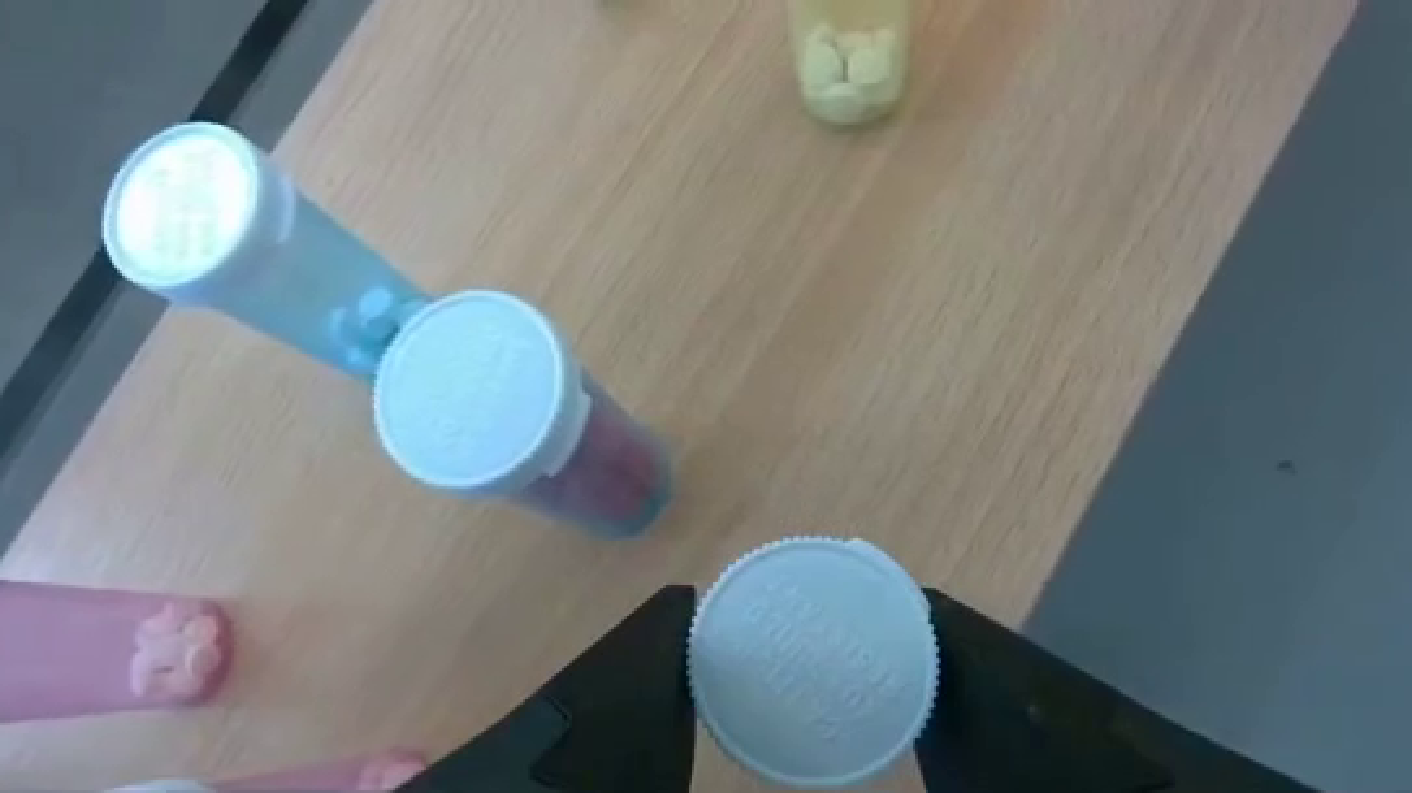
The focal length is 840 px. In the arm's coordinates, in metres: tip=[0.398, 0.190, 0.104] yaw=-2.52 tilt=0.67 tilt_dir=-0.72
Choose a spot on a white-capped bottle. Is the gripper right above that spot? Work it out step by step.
White-capped bottle: pixel (812, 659)
Going straight down, the gripper lands at: (803, 623)
Error right in the image ≈ 0.002 m
Error up in the image ≈ -0.005 m
Image right, in the arm's axes = (cos(yaw), sin(yaw)) = (cos(-2.52), sin(-2.52)) = (-0.813, -0.582)
Image up, in the arm's axes = (-sin(yaw), cos(yaw)) = (0.582, -0.813)
Move = error right × image right + error up × image up = 0.002 × (-0.813, -0.582) + (-0.005) × (0.582, -0.813) = (-0.005, 0.003) m
Target = tip + move = (0.398, 0.190) + (-0.005, 0.003) = (0.393, 0.193) m
Length of the move = √((-0.005)² + 0.003²) = 0.006 m
Lined up (within 0.02 m)? 0.006 < 0.02, so yes
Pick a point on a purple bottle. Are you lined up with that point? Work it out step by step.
Purple bottle: pixel (510, 412)
Going straight down, the gripper lands at: (803, 623)
Error right in the image ≈ -0.034 m
Error up in the image ≈ 0.024 m
Image right, in the arm's axes = (cos(yaw), sin(yaw)) = (cos(-2.52), sin(-2.52)) = (-0.813, -0.582)
Image up, in the arm's axes = (-sin(yaw), cos(yaw)) = (0.582, -0.813)
Move = error right × image right + error up × image up = -0.034 × (-0.813, -0.582) + 0.024 × (0.582, -0.813) = (0.042, 0.000) m
Target = tip + move = (0.398, 0.190) + (0.042, 0.000) = (0.440, 0.190) m
Length of the move = √(0.042² + 0.000²) = 0.042 m
Lined up (within 0.02 m)? 0.042 ≥ 0.02, so no
